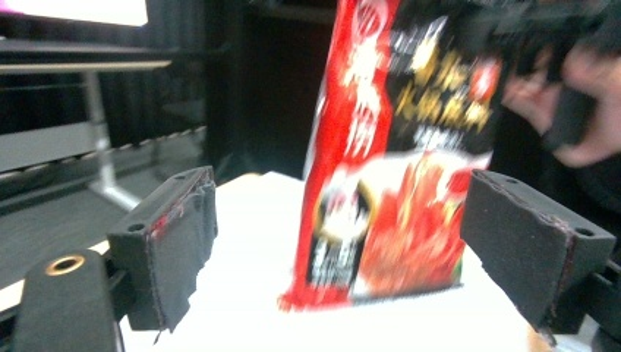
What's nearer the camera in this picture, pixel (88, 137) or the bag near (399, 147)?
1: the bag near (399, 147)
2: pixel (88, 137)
1
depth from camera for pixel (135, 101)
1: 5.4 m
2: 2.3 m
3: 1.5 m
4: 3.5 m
2
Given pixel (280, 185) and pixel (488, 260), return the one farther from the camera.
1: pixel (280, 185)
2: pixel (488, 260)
1
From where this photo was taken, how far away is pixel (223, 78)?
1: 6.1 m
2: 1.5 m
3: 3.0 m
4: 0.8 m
2
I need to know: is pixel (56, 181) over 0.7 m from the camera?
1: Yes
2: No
1
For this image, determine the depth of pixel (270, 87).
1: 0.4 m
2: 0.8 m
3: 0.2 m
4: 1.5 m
4
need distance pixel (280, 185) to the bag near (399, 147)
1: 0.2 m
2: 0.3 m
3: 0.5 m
3
